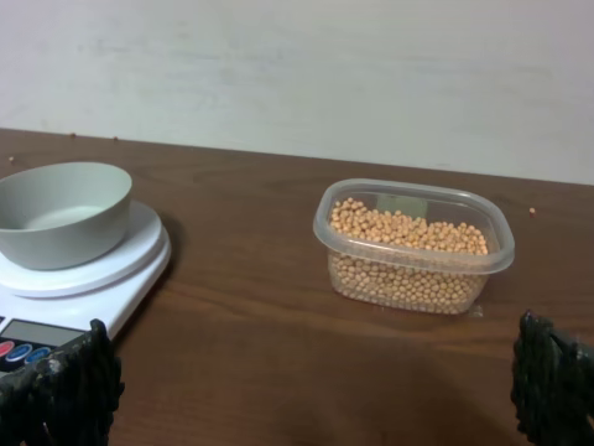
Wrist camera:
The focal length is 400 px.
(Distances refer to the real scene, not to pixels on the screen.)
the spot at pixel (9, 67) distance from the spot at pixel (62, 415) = 29.6 inches
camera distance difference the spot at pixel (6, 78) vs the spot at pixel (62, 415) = 22.6 inches
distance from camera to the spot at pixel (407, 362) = 11.4 inches
